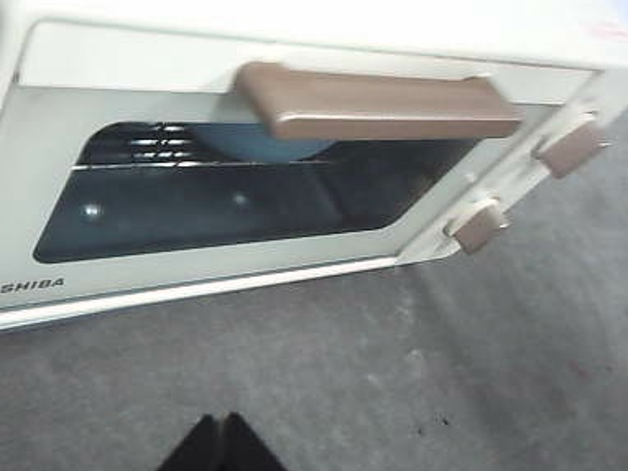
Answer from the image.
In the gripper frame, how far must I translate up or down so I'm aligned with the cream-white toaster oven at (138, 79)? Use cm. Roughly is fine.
It's 4 centimetres up in the gripper's frame.

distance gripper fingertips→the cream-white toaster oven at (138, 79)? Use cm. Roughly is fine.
It measures 14 centimetres.

